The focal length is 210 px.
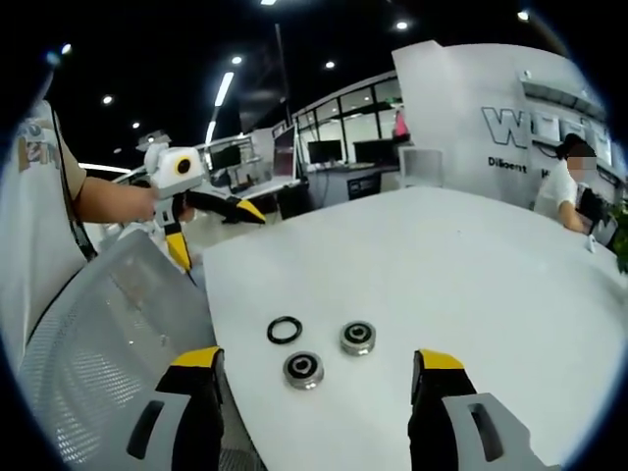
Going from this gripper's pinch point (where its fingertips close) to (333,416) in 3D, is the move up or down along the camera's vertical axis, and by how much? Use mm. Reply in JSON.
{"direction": "down", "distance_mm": 95}

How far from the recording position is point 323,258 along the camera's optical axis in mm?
429

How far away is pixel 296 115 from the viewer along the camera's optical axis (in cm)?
406.1

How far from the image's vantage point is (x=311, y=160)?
98.14 inches

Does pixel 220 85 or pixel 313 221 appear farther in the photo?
pixel 220 85

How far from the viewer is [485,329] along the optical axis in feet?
0.633

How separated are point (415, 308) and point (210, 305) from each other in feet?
1.095

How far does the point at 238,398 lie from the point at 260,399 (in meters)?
0.025

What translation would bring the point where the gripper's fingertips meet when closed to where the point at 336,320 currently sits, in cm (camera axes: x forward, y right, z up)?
(14.3, 2.2, -3.4)

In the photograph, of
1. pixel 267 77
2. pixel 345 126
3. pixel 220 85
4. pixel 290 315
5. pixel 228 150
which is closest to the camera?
pixel 290 315

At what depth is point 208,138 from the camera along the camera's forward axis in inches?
153.07

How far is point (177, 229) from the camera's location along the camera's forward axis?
0.214m

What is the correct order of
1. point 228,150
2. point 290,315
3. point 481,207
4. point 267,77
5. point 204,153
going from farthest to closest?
point 204,153 > point 228,150 > point 481,207 > point 267,77 > point 290,315

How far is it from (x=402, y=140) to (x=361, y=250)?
227.2cm

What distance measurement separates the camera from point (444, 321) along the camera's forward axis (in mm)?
228

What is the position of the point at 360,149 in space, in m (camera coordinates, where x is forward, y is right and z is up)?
(3.080, 0.720, 1.636)

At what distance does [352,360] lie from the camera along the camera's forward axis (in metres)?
0.206

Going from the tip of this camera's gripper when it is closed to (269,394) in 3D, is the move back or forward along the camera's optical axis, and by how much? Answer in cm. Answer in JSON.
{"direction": "forward", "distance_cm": 4.9}

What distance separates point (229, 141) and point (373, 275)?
4.876 meters

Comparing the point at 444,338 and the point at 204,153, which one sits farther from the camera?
the point at 204,153

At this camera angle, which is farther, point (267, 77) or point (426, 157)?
point (426, 157)

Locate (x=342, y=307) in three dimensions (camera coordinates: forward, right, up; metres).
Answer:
(0.289, 0.038, -0.084)

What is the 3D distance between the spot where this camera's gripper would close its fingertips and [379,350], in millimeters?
123

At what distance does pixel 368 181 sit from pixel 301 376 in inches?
85.42

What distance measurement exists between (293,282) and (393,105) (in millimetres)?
3481

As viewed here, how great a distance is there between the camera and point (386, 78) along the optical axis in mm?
2372

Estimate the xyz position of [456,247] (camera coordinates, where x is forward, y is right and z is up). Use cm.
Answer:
(39.3, 31.6, 0.4)
